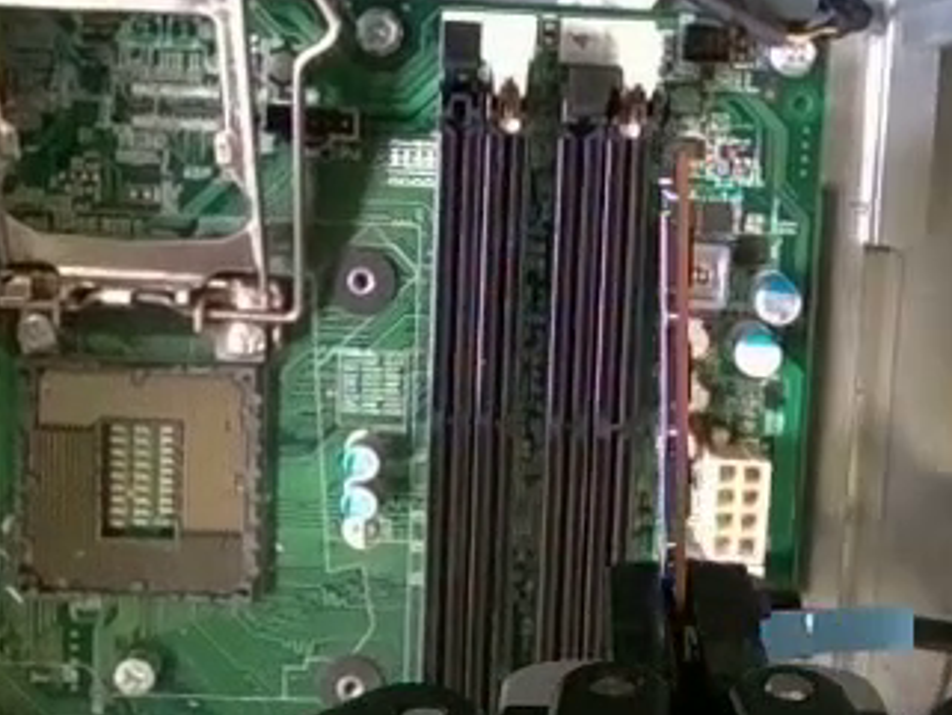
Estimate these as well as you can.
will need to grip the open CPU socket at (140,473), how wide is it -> 3.8 centimetres wide.
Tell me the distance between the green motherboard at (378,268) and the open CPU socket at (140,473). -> 5.6 centimetres
